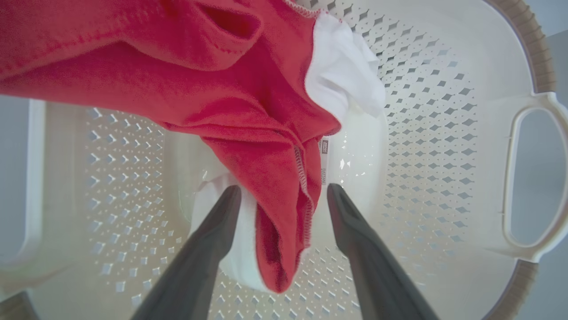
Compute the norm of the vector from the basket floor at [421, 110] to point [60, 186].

26.9 cm.

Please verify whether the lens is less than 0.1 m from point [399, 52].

No.

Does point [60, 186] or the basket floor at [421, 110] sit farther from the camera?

The basket floor at [421, 110].

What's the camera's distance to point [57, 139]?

12.1 cm.

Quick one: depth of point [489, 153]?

14.4 cm.

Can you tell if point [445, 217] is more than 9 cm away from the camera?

Yes.

